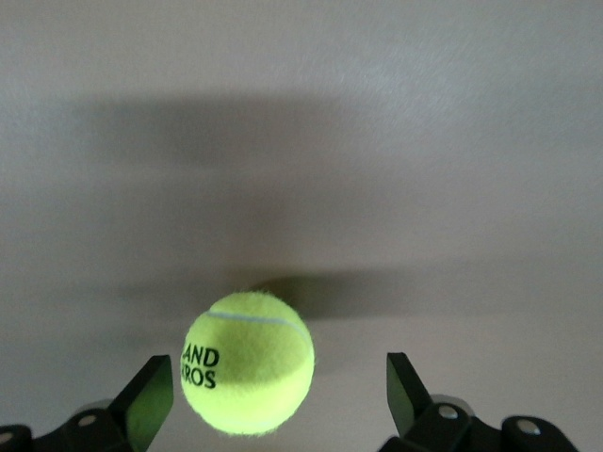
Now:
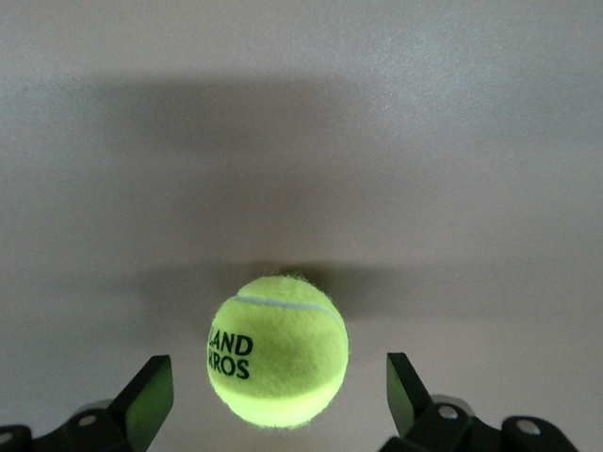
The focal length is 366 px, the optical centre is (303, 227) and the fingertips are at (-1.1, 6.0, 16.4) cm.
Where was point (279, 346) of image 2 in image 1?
[243, 358]
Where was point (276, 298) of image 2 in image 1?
[242, 313]
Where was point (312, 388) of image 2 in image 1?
[275, 397]
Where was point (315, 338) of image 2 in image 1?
[277, 350]
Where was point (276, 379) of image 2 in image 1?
[240, 389]
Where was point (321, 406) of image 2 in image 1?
[287, 414]
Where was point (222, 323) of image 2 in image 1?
[193, 337]
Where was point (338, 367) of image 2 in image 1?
[301, 377]
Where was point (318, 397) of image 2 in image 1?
[283, 406]
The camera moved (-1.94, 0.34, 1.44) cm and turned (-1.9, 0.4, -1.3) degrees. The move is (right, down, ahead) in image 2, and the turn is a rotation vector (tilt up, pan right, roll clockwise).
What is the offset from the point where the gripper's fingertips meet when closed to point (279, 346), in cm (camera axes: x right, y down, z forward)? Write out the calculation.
Match in image 1: (243, 358)
Lens distortion: small
Without the rotation = (243, 358) rotated by (1.9, -0.4, 1.3) degrees = (238, 343)
Disparity in x = 238 - 279 = -41 px
Pixels from centre = 238 - 303 = -65 px
Depth = (focal length * move right - pixels from centre * move ahead) / disparity = (366 * (-1.94) - (-65) * 1.44) / (-41) = (-710.04 - (-93.6)) / (-41) = -616.44 / (-41) = 15.0 cm
Right of the camera = (x - centre x) * depth / focal length = (279 - 303) * 15.0 / 366 = -1.0 cm
Down from the camera = (y - centre y) * depth / focal length = (346 - 227) * 15.0 / 366 = 4.9 cm
From the fingertips = (right, down, depth) - fingertips = (-1.0, 4.9, 15.0) - (-1.1, 6.0, 16.4) = (0.1, -1.1, -1.4) cm
If I closed now, would that point be between the fingertips? maybe
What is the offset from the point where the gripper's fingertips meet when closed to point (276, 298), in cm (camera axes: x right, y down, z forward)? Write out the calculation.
Match in image 1: (242, 313)
Lens distortion: small
Without the rotation = (242, 313) rotated by (1.9, -0.4, 1.3) degrees = (238, 299)
Disparity in x = 238 - 276 = -38 px
Pixels from centre = 238 - 303 = -65 px
Depth = (focal length * move right - pixels from centre * move ahead) / disparity = (366 * (-1.94) - (-65) * 1.44) / (-38) = (-710.04 - (-93.6)) / (-38) = -616.44 / (-38) = 16.2 cm
Right of the camera = (x - centre x) * depth / focal length = (276 - 303) * 16.2 / 366 = -1.2 cm
Down from the camera = (y - centre y) * depth / focal length = (298 - 227) * 16.2 / 366 = 3.1 cm
From the fingertips = (right, down, depth) - fingertips = (-1.2, 3.1, 16.2) - (-1.1, 6.0, 16.4) = (-0.1, -2.9, -0.2) cm
If I closed now, would that point be between the fingertips? no
